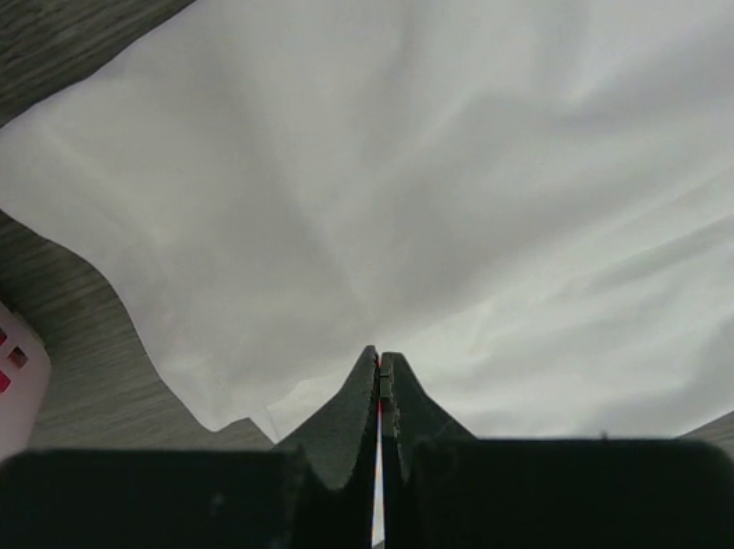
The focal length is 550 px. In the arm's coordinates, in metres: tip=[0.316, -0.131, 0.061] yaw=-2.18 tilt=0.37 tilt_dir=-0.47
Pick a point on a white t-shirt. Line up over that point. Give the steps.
White t-shirt: at (478, 193)
Where the gripper would land: (390, 288)
Error right in the image: about 0.027 m
Error up in the image: about 0.033 m
Image right, in the arm's axes = (cos(yaw), sin(yaw)) = (cos(-2.18), sin(-2.18)) = (-0.572, -0.820)
Image up, in the arm's axes = (-sin(yaw), cos(yaw)) = (0.820, -0.572)
Move = error right * image right + error up * image up = 0.027 * (-0.572, -0.820) + 0.033 * (0.820, -0.572) = (0.012, -0.041) m
Goal = tip + move = (0.316, -0.131) + (0.012, -0.041) = (0.328, -0.172) m
Length of the move = sqrt(0.012^2 + (-0.041)^2) = 0.043 m
Lined up before moving (within 0.02 m)? 0.043 >= 0.02, so no
